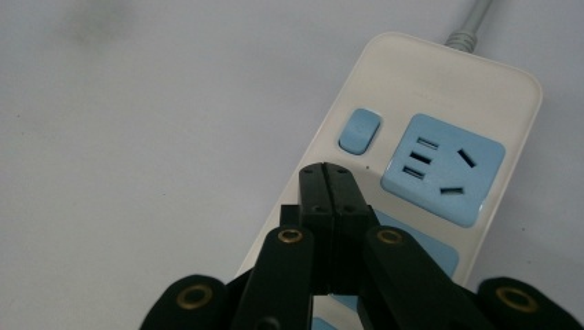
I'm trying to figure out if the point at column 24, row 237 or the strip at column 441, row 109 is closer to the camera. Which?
The strip at column 441, row 109

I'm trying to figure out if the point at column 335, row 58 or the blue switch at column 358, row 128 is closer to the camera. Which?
The blue switch at column 358, row 128

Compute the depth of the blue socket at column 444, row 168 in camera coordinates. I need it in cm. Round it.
Approx. 11 cm

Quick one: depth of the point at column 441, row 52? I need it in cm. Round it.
Approx. 12 cm

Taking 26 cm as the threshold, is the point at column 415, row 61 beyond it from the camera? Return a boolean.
False

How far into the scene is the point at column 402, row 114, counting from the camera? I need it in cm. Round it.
Approx. 12 cm

